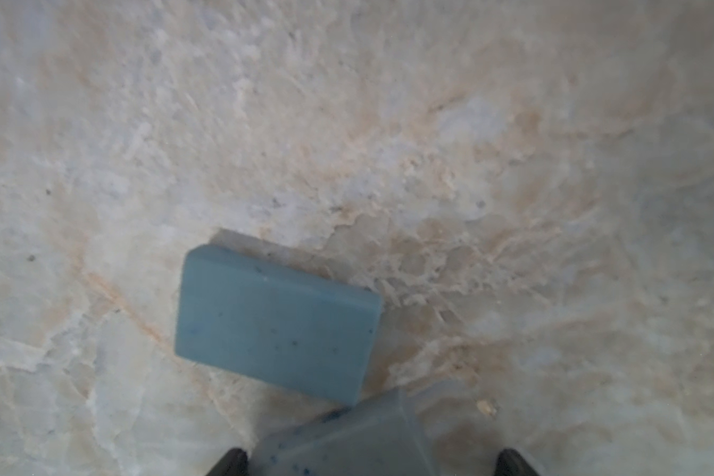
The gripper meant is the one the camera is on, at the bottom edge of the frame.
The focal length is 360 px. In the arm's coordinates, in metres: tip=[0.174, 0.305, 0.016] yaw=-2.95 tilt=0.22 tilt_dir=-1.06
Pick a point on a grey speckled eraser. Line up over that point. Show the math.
Grey speckled eraser: at (346, 472)
Going straight down, the gripper lands at: (377, 470)
Error right in the image ≈ -0.008 m
Error up in the image ≈ 0.003 m
Image right, in the arm's axes = (cos(yaw), sin(yaw)) = (cos(-2.95), sin(-2.95)) = (-0.982, -0.190)
Image up, in the arm's axes = (-sin(yaw), cos(yaw)) = (0.190, -0.982)
Move = error right × image right + error up × image up = -0.008 × (-0.982, -0.190) + 0.003 × (0.190, -0.982) = (0.008, -0.001) m
New position = tip + move = (0.174, 0.305) + (0.008, -0.001) = (0.182, 0.304) m
Length of the move = √(0.008² + (-0.001)²) = 0.008 m
Lined up before the move (within 0.02 m)? 0.008 < 0.02, so yes
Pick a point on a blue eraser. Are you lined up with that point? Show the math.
Blue eraser: at (273, 323)
Going straight down, the gripper lands at: (377, 470)
Error right in the image ≈ -0.024 m
Error up in the image ≈ 0.041 m
Image right, in the arm's axes = (cos(yaw), sin(yaw)) = (cos(-2.95), sin(-2.95)) = (-0.982, -0.190)
Image up, in the arm's axes = (-sin(yaw), cos(yaw)) = (0.190, -0.982)
Move = error right × image right + error up × image up = -0.024 × (-0.982, -0.190) + 0.041 × (0.190, -0.982) = (0.031, -0.036) m
New position = tip + move = (0.174, 0.305) + (0.031, -0.036) = (0.205, 0.269) m
Length of the move = √(0.031² + (-0.036)²) = 0.048 m
Lined up (within 0.02 m)? 0.048 ≥ 0.02, so no
